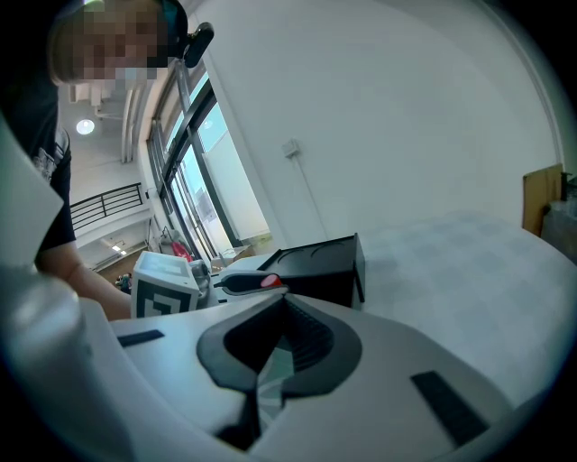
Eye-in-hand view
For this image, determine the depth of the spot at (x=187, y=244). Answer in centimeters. 241.6 cm.
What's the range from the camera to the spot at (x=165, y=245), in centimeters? 210.8 cm.
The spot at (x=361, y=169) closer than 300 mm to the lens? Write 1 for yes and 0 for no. 0
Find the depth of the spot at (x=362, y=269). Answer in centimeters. 25.3 cm.
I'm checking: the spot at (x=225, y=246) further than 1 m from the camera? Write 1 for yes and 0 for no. 1
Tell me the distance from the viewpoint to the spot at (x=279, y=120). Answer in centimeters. 66.1 cm.
